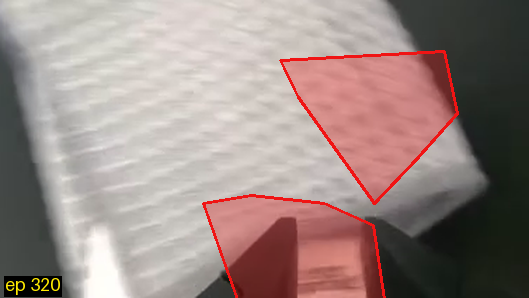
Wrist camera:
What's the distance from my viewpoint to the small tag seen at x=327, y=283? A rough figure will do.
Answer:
14 cm
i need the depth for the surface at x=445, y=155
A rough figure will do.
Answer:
14 cm
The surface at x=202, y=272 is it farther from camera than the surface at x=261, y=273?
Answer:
Yes
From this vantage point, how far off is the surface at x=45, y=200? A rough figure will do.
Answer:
18 cm
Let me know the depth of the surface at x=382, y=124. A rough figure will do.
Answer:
14 cm
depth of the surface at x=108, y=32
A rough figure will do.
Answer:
16 cm
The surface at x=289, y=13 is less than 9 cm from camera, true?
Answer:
No
